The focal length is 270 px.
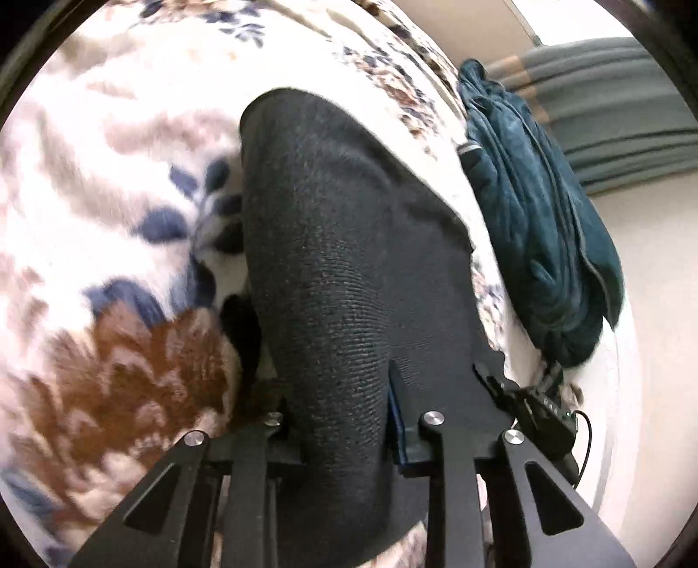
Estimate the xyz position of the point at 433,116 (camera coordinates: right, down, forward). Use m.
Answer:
(0.139, -0.300, 0.370)

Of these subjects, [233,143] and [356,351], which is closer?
[356,351]

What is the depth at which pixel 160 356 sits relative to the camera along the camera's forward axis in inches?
3.50

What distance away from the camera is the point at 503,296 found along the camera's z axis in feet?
1.48

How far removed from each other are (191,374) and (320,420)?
0.223ft

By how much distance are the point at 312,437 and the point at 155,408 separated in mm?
73

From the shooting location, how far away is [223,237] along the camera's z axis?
0.12m

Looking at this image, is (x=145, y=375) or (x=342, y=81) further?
(x=342, y=81)

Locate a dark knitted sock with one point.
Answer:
[340,271]

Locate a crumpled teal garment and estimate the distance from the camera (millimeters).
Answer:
[537,245], 404 millimeters

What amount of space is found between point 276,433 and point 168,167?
0.13m

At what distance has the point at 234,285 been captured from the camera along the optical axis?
12.0 cm

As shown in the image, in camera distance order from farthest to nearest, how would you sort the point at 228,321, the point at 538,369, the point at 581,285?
the point at 538,369 > the point at 581,285 > the point at 228,321

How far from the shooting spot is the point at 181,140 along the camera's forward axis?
0.335 ft

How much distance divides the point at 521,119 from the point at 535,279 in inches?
20.18

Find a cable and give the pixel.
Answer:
(590, 440)

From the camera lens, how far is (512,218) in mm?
417

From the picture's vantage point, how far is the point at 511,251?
424 mm

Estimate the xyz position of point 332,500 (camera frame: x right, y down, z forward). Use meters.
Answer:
(-0.006, 0.061, 0.061)

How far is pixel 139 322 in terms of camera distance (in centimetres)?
8.4
